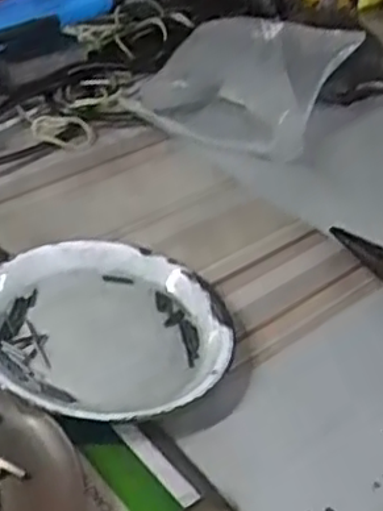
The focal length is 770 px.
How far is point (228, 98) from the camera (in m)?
0.59
